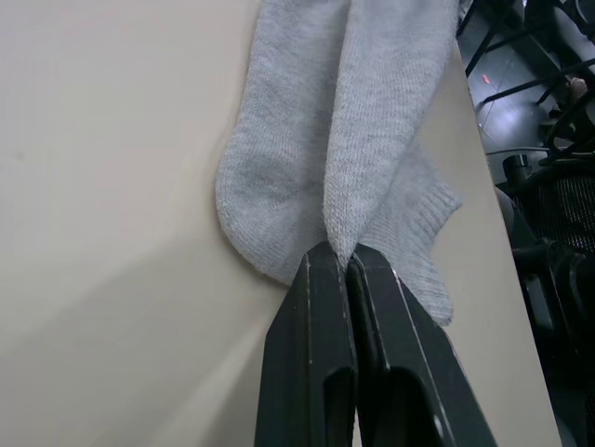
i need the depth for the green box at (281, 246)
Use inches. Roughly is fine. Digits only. Not found.
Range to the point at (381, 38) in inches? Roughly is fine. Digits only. 5
